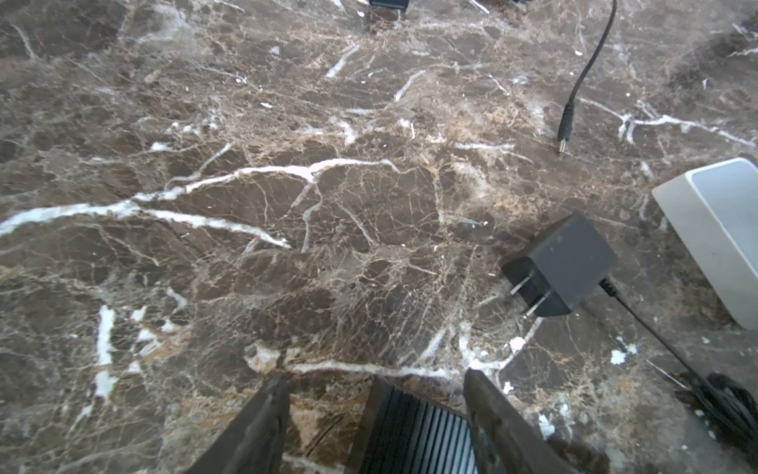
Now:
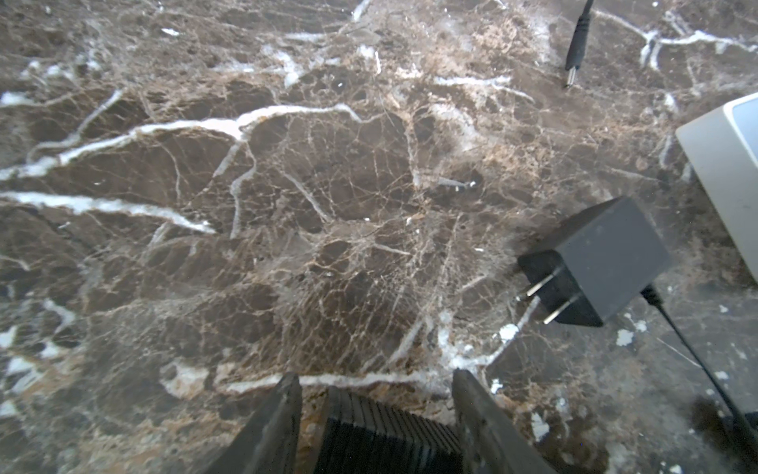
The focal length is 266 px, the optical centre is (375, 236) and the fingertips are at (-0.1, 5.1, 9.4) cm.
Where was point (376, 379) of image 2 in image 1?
[409, 372]
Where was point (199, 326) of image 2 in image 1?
[275, 317]
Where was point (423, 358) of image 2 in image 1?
[447, 359]
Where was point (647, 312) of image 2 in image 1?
[637, 337]
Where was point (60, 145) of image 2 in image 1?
[187, 179]
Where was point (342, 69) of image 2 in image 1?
[386, 134]
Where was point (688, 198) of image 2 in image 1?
[666, 245]
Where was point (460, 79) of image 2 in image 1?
[474, 145]
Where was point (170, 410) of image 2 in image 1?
[250, 381]
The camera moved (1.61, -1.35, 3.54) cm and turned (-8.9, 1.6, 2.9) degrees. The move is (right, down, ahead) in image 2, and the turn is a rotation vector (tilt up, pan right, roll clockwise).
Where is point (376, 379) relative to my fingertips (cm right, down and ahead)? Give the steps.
Match in image 1: (409, 372)
Lens distortion: small
Corrected for the turn = (409, 372) rotated by (8.9, -1.6, -2.9) degrees = (405, 321)
Parallax in y = 321 − 379 = -58 px
Pixels from centre = 321 − 236 = 85 px
Depth = (focal length × move down − pixels from centre × move ahead) / parallax = (266 × (-1.35) − 85 × 3.54) / (-58) = (-359.1 − 300.9) / (-58) = -660 / (-58) = 11.4 cm
Right of the camera ≈ 0.0 cm
Down from the camera ≈ 5.7 cm
Offset = (right, down, depth) − fingertips = (0.0, 5.7, 11.4) − (-0.1, 5.1, 9.4) = (0.1, 0.6, 2.0) cm
Would closing now pinch that exact spot? maybe
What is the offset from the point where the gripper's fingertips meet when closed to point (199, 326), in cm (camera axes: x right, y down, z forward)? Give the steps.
Match in image 1: (275, 317)
Lens distortion: small
Corrected for the turn = (275, 317) rotated by (8.9, -1.6, -2.9) degrees = (273, 279)
Parallax in x = 273 − 199 = 74 px
Pixels from centre = 273 − 375 = -102 px
Depth = (focal length × move right − pixels from centre × move ahead) / parallax = (266 × 1.61 − (-102) × 3.54) / 74 = (428.26 − (-361.08)) / 74 = 789.34 / 74 = 10.7 cm
Right of the camera ≈ -7.1 cm
Down from the camera ≈ 3.4 cm
Offset = (right, down, depth) − fingertips = (-7.1, 3.4, 10.7) − (-0.1, 5.1, 9.4) = (-7.0, -1.7, 1.3) cm
Would closing now pinch that exact spot? no
